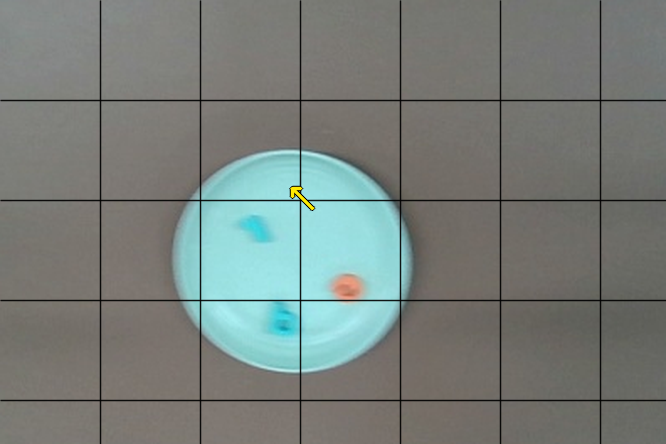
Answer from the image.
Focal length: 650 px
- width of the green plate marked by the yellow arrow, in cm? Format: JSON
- {"value_cm": 20.6}
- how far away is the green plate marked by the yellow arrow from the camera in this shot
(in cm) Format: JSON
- {"value_cm": 55.4}
